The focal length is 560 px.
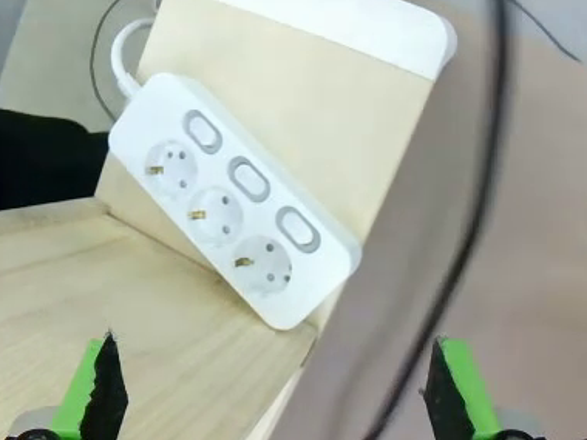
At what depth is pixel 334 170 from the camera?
359mm

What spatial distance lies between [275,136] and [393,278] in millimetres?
137

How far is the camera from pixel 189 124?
345 mm

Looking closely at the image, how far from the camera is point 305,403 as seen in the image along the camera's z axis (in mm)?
439

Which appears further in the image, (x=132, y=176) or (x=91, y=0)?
(x=91, y=0)

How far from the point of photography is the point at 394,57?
33.9 cm

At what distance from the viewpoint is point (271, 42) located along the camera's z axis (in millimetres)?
361

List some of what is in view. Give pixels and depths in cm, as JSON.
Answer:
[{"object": "white three-socket power strip", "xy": [237, 201], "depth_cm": 34.7}]

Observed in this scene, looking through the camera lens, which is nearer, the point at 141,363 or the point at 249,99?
the point at 141,363

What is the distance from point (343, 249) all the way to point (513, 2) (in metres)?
1.102

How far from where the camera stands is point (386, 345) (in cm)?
41.5

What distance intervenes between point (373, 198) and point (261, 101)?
0.098 meters

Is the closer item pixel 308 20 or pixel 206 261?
pixel 308 20

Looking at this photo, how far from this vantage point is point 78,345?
0.781 ft

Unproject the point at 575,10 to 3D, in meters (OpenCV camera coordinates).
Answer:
(0.663, -0.477, 1.122)

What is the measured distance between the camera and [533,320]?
15.07 inches

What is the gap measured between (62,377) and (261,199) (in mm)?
165

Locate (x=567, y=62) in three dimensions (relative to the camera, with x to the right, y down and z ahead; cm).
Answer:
(19.8, -11.0, 35.6)
